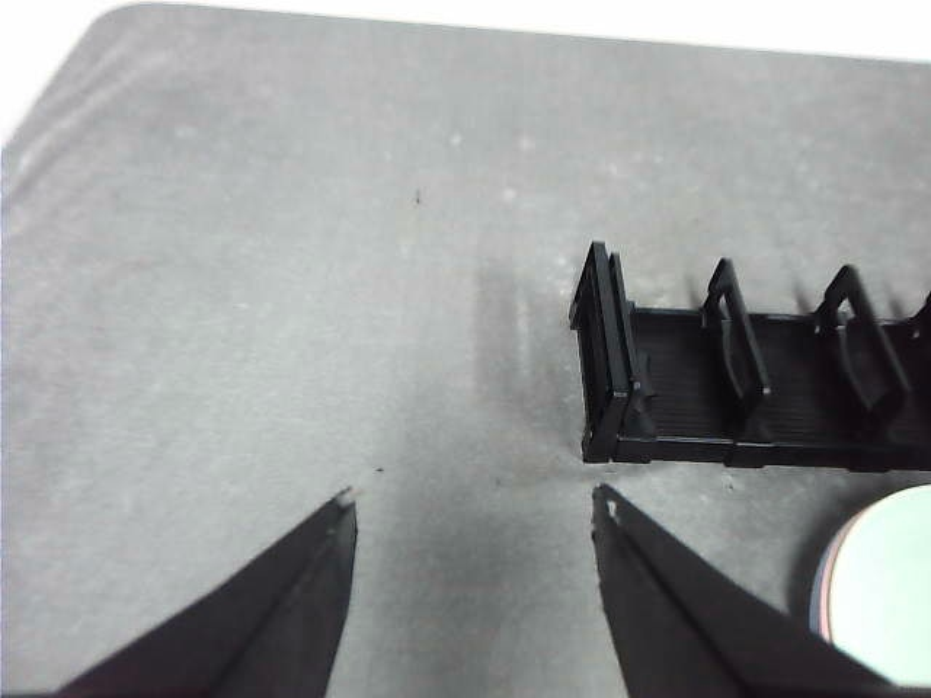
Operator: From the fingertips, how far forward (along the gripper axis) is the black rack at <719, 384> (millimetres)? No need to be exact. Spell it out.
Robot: three hundred five millimetres
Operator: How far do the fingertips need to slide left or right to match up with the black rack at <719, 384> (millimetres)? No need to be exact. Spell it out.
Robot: one hundred sixty-two millimetres to the right
